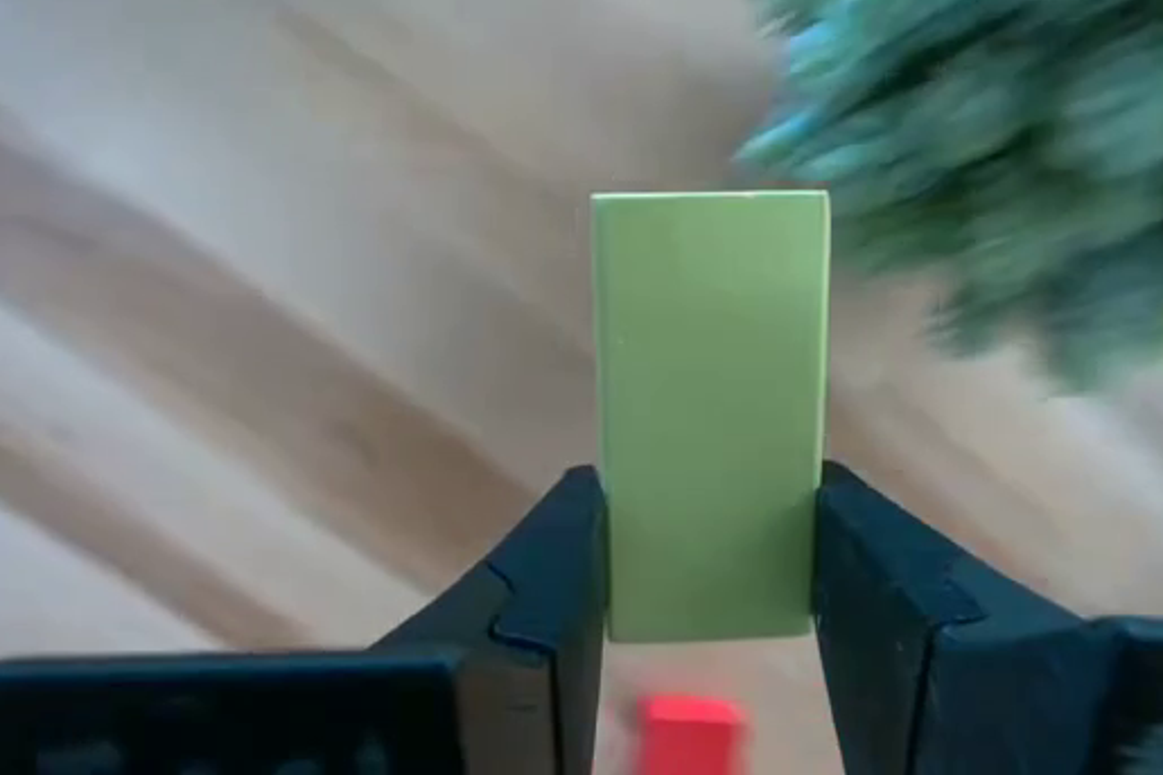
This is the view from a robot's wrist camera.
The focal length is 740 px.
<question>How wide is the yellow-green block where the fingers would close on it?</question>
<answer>The yellow-green block is approximately 28 millimeters in width.</answer>
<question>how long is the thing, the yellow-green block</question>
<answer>Judging from the image, the yellow-green block is about 57 millimeters long.</answer>
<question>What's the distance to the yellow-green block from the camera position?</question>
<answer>The yellow-green block appears at a camera distance of 91 millimeters.</answer>
